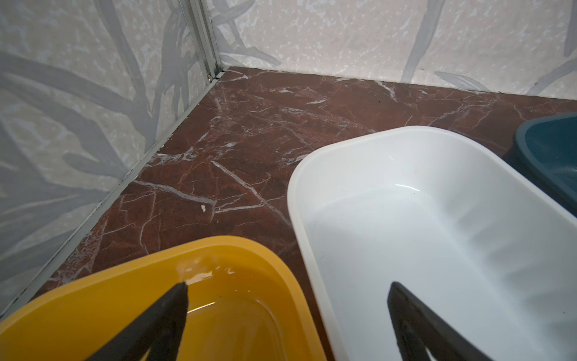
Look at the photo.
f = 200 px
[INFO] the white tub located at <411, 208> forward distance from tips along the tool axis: 102mm.
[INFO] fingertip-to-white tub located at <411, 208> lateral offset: 124mm to the right.
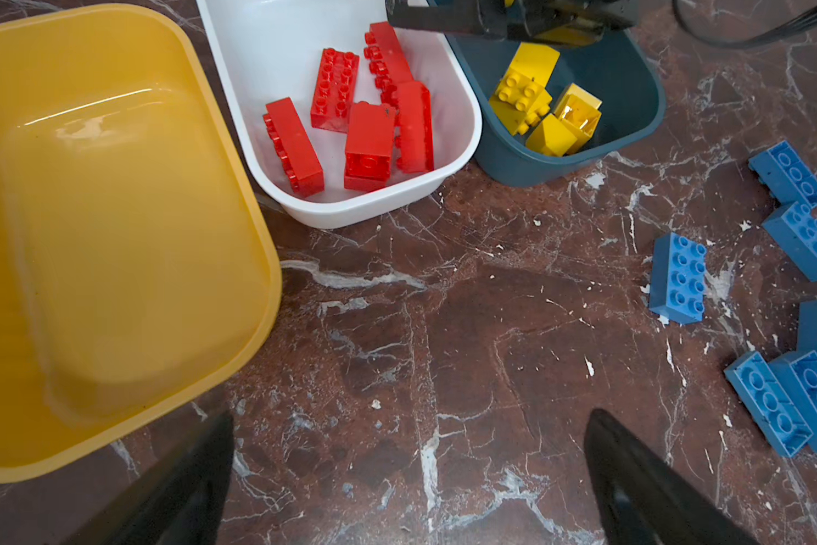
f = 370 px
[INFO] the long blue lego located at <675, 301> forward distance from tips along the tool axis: 170mm.
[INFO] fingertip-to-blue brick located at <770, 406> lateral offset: 288mm to the right.
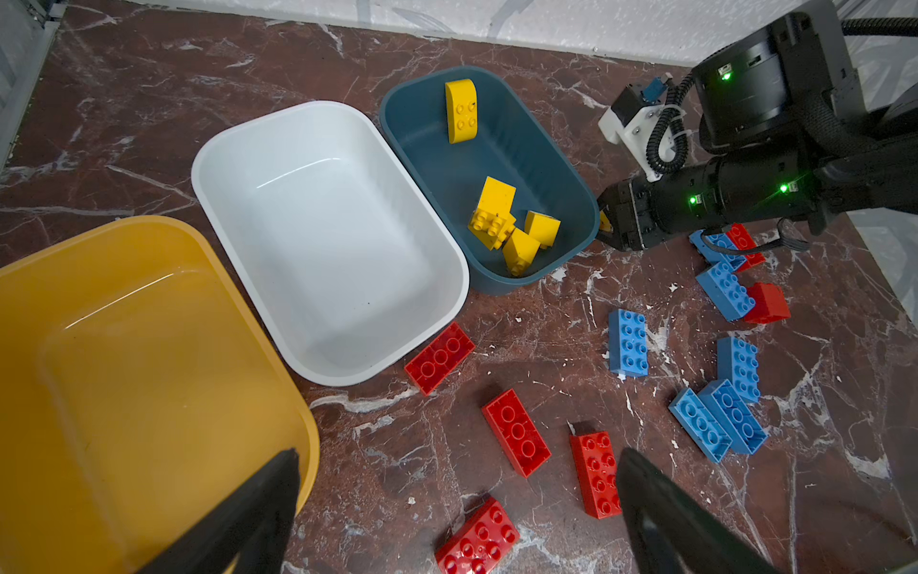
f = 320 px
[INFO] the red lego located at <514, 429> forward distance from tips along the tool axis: 149mm.
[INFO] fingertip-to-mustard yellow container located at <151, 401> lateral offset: 245mm to the left.
